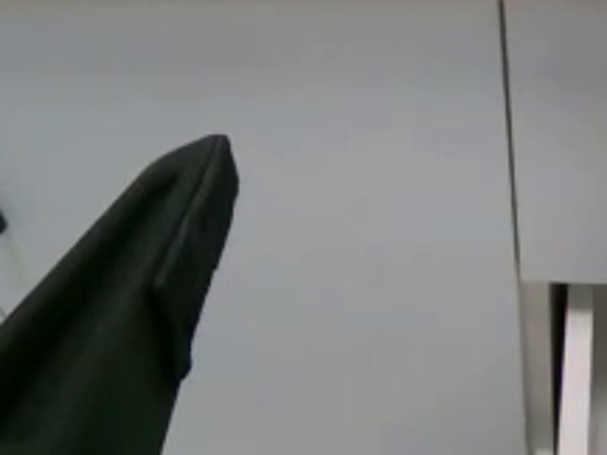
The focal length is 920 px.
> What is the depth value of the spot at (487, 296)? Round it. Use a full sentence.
As far as I can tell, the spot at (487, 296) is 0.62 meters from the camera.
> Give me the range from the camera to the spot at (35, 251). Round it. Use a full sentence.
Relative to the camera, the spot at (35, 251) sits at a depth of 0.70 meters.
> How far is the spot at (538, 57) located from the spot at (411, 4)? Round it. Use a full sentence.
The actual distance between the spot at (538, 57) and the spot at (411, 4) is close to 0.07 meters.
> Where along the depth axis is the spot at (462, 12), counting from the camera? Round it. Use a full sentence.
Seen from the camera, the spot at (462, 12) lies at a depth of 0.48 meters.
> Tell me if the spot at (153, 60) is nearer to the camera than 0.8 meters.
Yes.
